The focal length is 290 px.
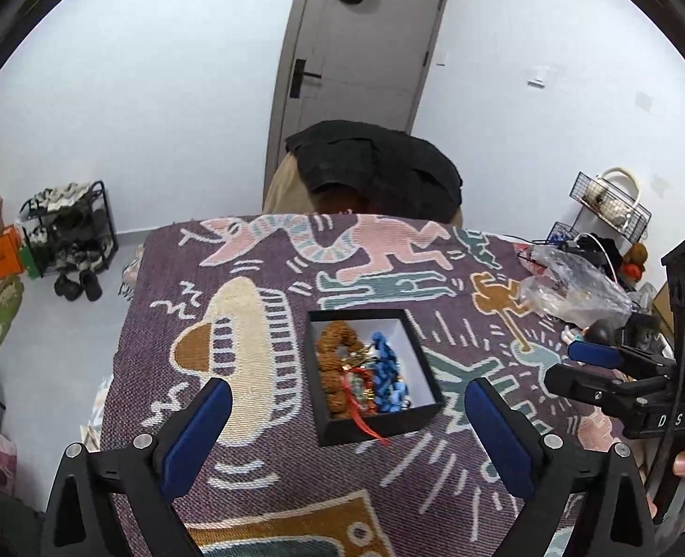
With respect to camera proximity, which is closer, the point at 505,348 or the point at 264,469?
the point at 264,469

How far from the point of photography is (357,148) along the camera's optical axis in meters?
0.65

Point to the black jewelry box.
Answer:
(377,427)

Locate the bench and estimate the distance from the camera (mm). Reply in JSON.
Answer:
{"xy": [260, 462], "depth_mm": 198}

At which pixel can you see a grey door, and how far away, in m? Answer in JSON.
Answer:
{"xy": [363, 52], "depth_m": 1.253}

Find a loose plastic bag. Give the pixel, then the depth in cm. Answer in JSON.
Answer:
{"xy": [572, 285], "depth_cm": 44.6}

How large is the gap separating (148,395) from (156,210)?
5.423ft

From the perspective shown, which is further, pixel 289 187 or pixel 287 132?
pixel 287 132

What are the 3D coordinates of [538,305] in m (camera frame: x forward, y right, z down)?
(0.417, 0.344, 0.042)

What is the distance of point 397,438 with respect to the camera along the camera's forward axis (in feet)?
0.78

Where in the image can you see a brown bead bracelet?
(332,369)

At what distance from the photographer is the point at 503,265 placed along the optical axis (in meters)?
0.56

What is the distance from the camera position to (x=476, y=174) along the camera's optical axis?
3.983 ft

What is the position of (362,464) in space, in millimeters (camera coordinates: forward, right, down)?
(213, 17, 162)

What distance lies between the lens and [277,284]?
1.247 ft

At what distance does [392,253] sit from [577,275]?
1.360 feet

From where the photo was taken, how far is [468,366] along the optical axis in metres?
0.32

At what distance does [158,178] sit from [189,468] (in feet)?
5.77

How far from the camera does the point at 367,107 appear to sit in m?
1.51

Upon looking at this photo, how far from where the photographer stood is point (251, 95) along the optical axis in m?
1.26

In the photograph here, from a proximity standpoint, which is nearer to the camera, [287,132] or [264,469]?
[264,469]

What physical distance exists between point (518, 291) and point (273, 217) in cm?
47.5
